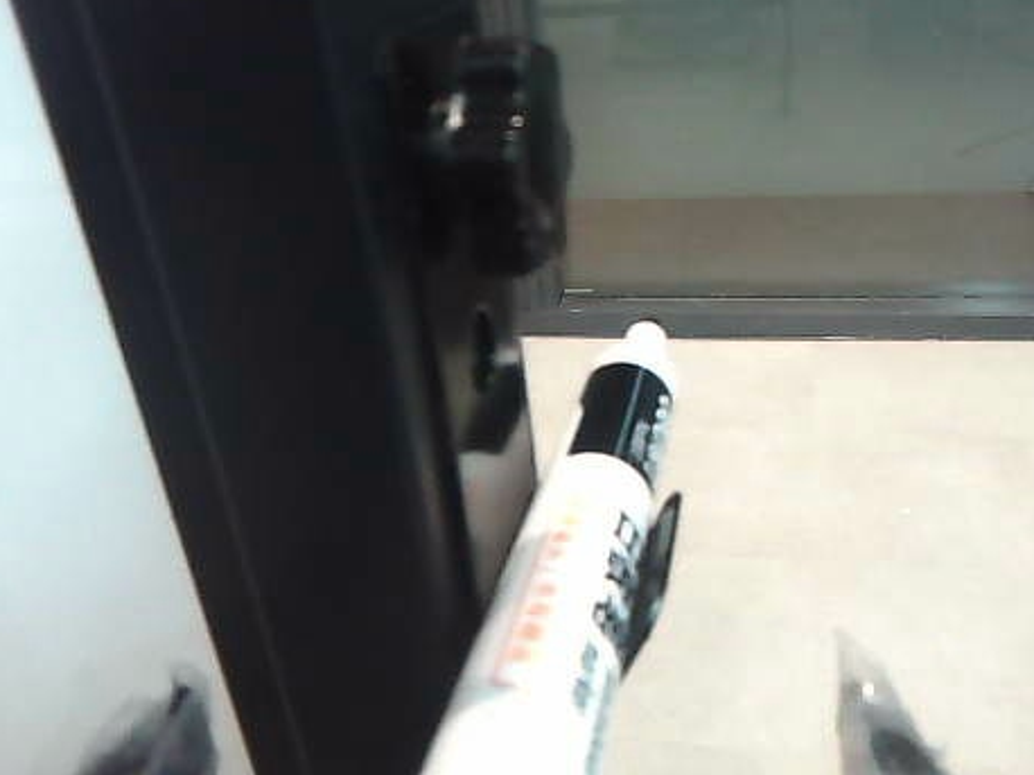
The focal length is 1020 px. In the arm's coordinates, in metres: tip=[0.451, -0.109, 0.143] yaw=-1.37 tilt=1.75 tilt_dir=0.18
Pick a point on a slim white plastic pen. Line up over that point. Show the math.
Slim white plastic pen: at (561, 647)
Going straight down, the gripper lands at: (519, 704)
Error right in the picture ≈ 0.004 m
Error up in the picture ≈ 0.001 m
Picture right, in the arm's axes = (cos(yaw), sin(yaw)) = (cos(-1.37), sin(-1.37)) = (0.199, -0.980)
Picture up, in the arm's axes = (-sin(yaw), cos(yaw)) = (0.980, 0.199)
Move = error right · picture right + error up · picture up = 0.004 · (0.199, -0.980) + 0.001 · (0.980, 0.199) = (0.002, -0.004) m
Target = tip + move = (0.451, -0.109) + (0.002, -0.004) = (0.453, -0.113) m
Distance to move = √(0.002² + (-0.004)²) = 0.004 m
Already lined up (within 0.02 m)? 0.004 < 0.02, so yes
